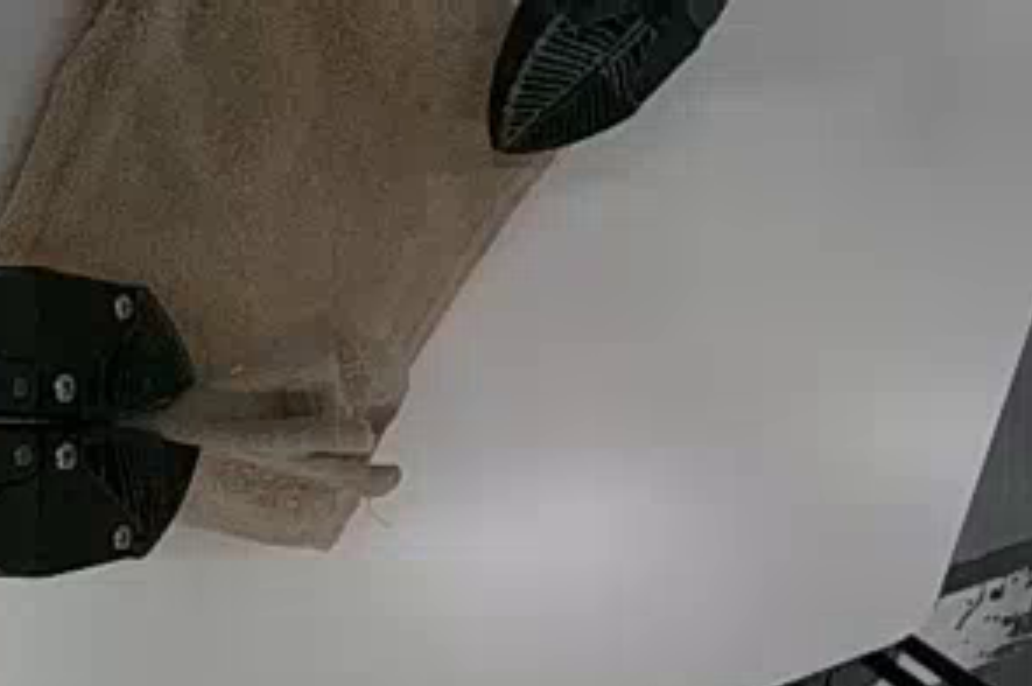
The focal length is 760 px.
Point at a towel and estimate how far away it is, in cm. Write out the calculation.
Position in the image: (278, 194)
Edges: (39, 109), (444, 307)
Apparent size = sqrt((444 - 39)^2 + (307 - 109)^2) = 451 px
Physical size ≈ 17.0 cm
Distance = focal length * physical size / apparent size = 760 * 17.0 / 451 = 28.6 cm
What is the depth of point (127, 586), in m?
0.343
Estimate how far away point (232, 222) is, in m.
0.290
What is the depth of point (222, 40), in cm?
26.6
